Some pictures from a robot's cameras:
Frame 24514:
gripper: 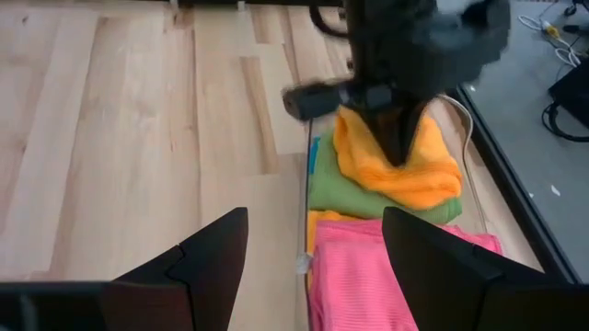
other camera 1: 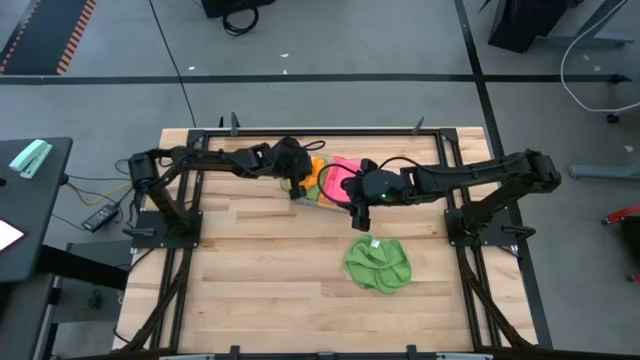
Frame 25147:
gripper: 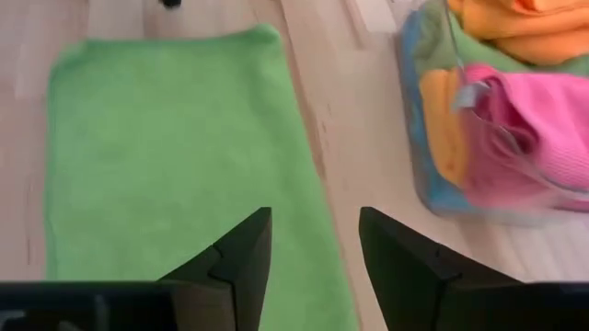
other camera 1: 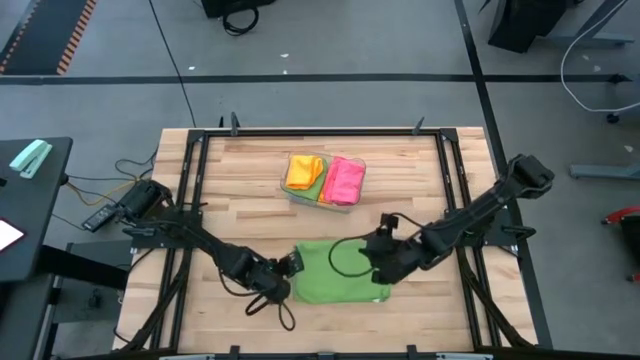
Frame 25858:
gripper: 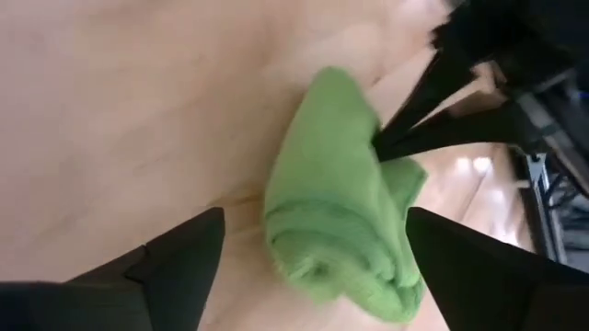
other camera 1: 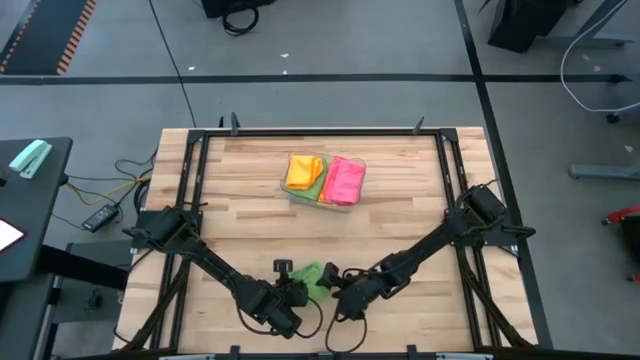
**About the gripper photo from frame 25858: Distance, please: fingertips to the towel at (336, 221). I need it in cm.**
2.8 centimeters

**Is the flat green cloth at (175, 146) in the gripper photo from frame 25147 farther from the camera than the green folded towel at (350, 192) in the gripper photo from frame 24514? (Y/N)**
N

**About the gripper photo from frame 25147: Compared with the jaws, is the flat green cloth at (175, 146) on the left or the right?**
Left

